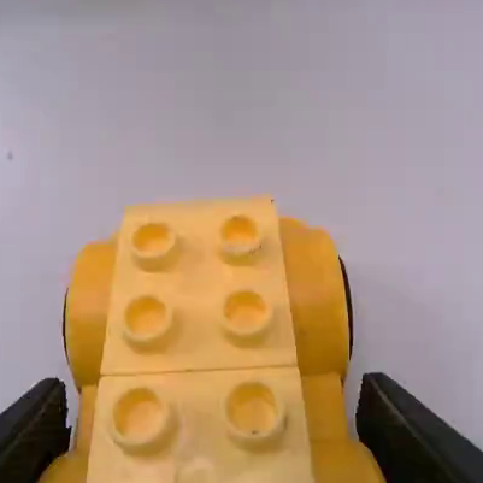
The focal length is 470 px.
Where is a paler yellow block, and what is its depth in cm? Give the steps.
Position in the image: (198, 442)
Opposite edges: (92, 440), (307, 440)
Size in the image = 307 − 92 = 215 px
Physical size ≈ 3.2 cm
Depth = focal length × physical size / size in the image = 470 × 3.2 / 215 = 7.0 cm
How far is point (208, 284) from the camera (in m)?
0.09
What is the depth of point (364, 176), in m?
0.15
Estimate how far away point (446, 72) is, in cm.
18.2
